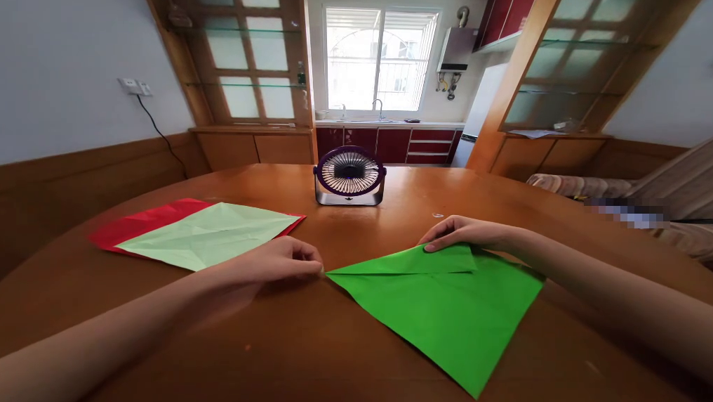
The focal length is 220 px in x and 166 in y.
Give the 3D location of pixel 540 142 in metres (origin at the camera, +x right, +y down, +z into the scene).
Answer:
(1.425, -0.594, 1.800)

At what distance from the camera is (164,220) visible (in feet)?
1.422

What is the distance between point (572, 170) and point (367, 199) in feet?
6.811

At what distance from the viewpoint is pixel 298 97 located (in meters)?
1.744

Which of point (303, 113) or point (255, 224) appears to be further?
point (303, 113)

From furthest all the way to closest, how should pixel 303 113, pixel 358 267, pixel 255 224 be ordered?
pixel 303 113
pixel 255 224
pixel 358 267

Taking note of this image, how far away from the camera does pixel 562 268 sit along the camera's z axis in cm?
27.0

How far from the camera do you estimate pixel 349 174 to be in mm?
520

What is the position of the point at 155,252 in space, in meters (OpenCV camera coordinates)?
(-0.315, 0.108, 0.339)

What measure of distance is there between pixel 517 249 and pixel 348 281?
0.759 feet

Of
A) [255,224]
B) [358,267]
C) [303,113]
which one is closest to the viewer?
[358,267]

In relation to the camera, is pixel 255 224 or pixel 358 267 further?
pixel 255 224

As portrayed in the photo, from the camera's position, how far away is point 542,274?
0.293m

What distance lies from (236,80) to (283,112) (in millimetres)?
413

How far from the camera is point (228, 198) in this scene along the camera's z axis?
567 mm

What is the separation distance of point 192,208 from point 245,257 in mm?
364

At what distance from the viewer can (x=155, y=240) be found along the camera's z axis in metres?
0.372

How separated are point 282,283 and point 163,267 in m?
0.175

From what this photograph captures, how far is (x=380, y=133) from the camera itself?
2.954 meters

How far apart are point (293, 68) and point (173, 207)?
166.6 centimetres

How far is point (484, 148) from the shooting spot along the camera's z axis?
192.0 centimetres

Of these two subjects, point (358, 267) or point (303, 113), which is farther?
point (303, 113)

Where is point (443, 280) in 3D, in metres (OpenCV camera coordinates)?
(0.118, 0.142, 0.298)
